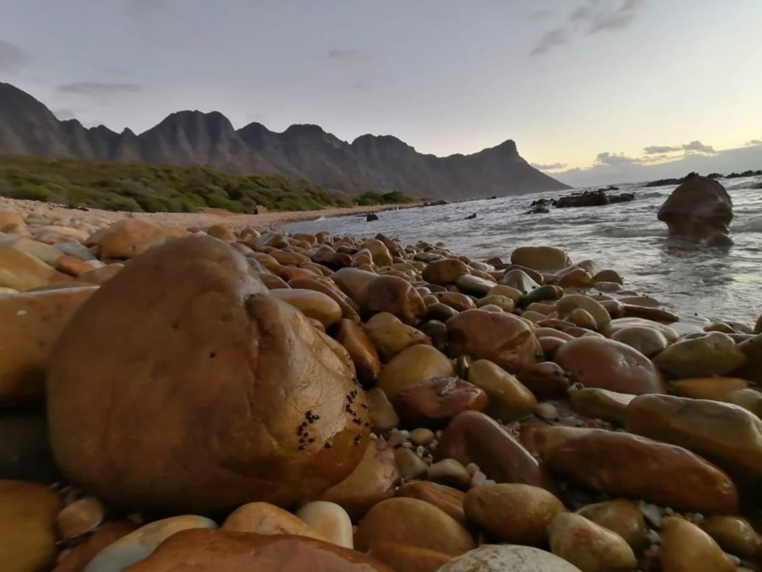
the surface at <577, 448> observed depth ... 0.669 m
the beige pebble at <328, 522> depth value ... 0.553 m
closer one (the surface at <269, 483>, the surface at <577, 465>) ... the surface at <269, 483>
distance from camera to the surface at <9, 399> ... 0.600 m
